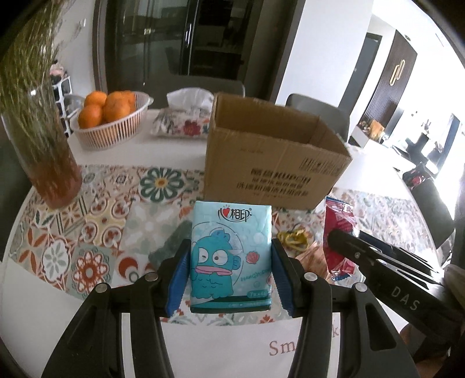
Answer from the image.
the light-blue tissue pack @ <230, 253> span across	4.8 centimeters
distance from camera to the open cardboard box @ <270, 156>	24.0 centimeters
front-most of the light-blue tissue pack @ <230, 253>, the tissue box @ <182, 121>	The light-blue tissue pack
